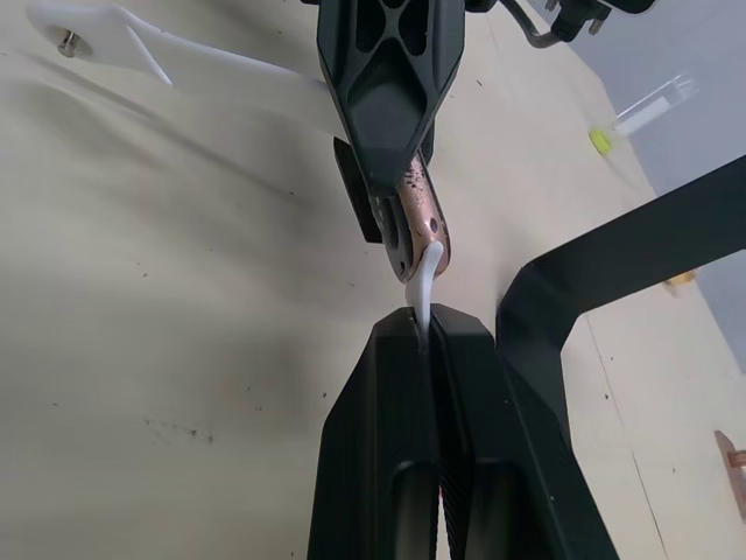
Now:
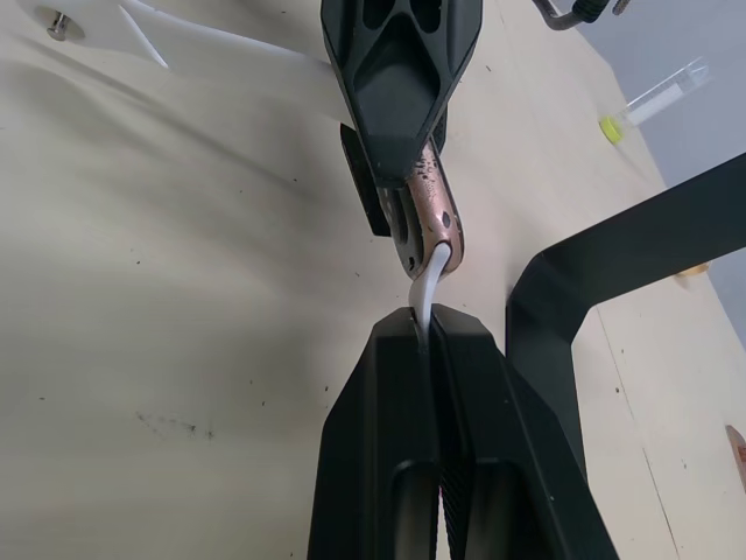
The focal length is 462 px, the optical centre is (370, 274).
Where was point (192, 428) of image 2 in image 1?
[193, 433]
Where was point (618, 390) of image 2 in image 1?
[607, 396]
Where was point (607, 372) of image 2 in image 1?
[597, 379]
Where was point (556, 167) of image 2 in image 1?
[546, 178]
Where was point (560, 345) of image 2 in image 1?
[550, 352]
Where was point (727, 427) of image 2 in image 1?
[716, 432]
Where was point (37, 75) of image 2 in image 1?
[44, 92]
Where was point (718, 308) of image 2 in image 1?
[707, 316]
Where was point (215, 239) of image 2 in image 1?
[214, 250]
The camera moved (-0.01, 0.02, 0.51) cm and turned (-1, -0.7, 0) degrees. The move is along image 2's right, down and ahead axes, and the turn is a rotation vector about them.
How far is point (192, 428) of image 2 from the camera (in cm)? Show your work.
Match in image 1: (193, 433)
Lens distortion: small
Corrected for the turn = (193, 433) rotated by (1, 0.7, 0) degrees = (200, 423)
Parallax in x = 200 - 192 = 8 px, too small to triangulate
Depth ≈ 11.1 cm
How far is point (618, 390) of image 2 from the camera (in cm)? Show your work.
Match in image 1: (607, 396)
Lens distortion: small
Corrected for the turn = (607, 396) rotated by (1, 0.7, 0) degrees = (613, 388)
Parallax in x = 613 - 618 = -5 px, too small to triangulate
Depth ≈ 27.7 cm
